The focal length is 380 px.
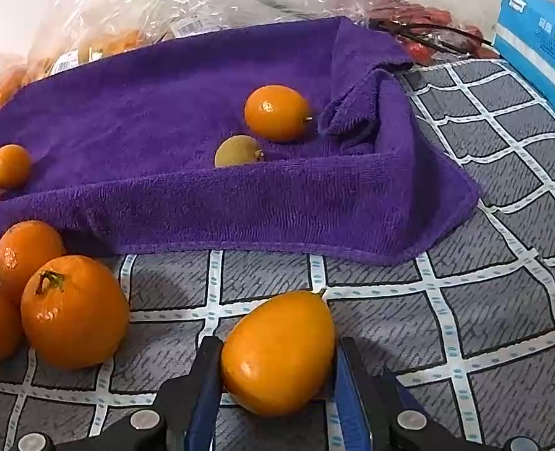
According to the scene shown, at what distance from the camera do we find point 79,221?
158 mm

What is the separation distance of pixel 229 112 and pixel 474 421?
0.222m

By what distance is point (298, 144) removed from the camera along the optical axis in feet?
0.673

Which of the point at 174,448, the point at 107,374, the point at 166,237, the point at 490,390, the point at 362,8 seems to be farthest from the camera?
the point at 362,8

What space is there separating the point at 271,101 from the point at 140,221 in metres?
0.094

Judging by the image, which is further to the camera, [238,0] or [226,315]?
[238,0]

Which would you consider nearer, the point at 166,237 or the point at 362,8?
the point at 166,237

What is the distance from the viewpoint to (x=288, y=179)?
5.55 inches

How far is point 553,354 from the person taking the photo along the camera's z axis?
0.320ft

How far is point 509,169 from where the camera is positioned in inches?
6.88

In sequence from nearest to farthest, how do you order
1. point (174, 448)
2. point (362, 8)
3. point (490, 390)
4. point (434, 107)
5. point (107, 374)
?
point (174, 448) < point (490, 390) < point (107, 374) < point (434, 107) < point (362, 8)

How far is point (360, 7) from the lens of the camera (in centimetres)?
28.5

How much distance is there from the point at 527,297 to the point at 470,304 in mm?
23

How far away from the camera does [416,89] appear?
0.800 feet

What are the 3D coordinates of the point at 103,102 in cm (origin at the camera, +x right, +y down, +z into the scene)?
(-15.3, -11.1, 30.2)

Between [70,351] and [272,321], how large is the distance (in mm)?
73

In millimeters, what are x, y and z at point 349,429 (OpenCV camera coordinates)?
(18, 50, 83)

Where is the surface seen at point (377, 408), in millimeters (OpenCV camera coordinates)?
(23, 42, 79)

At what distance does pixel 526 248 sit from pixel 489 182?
53 mm

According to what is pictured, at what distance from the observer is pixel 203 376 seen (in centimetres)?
9.3

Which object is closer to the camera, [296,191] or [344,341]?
[344,341]

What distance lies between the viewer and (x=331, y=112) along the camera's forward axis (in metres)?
0.194

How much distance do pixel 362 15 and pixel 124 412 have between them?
0.323 metres
